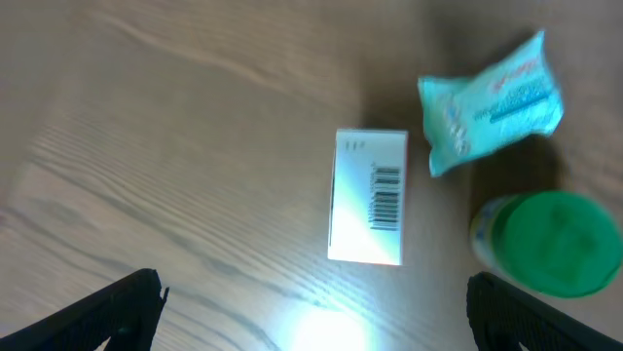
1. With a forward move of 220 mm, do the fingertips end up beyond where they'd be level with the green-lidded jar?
Yes.
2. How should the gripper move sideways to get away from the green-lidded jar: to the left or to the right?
left
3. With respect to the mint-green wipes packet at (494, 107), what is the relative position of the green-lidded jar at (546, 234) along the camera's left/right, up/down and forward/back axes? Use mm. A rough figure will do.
right by 1; down by 91; back by 56
